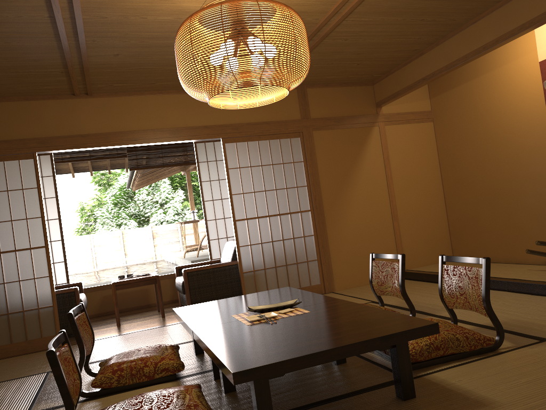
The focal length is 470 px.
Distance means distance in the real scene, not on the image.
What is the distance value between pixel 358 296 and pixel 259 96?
2.77 meters

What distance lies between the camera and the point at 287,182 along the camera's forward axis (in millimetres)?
9163

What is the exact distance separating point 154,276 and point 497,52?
456 cm

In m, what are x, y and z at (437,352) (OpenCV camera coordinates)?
(0.92, 0.77, 2.65)

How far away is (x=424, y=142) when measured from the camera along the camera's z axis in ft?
20.3

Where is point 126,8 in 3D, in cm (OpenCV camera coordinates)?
(-100, -140, 322)

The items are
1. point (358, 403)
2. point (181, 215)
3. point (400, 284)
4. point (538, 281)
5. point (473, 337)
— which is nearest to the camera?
point (358, 403)

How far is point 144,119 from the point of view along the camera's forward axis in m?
5.05

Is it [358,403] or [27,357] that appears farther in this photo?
[27,357]

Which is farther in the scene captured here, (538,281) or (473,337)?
(538,281)

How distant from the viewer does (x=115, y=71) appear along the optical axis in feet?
14.3

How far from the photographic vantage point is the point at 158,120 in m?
5.09

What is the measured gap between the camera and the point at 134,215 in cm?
1672

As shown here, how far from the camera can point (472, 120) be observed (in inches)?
220

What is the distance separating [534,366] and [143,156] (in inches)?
220

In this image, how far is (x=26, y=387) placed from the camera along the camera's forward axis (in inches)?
133

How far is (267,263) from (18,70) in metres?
5.55

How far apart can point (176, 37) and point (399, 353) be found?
2.07 m

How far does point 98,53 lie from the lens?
154 inches

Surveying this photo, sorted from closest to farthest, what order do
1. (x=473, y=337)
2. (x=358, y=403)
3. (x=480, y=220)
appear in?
(x=358, y=403)
(x=473, y=337)
(x=480, y=220)

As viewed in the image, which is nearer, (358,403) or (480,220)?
(358,403)

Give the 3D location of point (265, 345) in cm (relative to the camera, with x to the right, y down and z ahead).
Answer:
(-4, 62, 222)

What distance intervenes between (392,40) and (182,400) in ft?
12.5
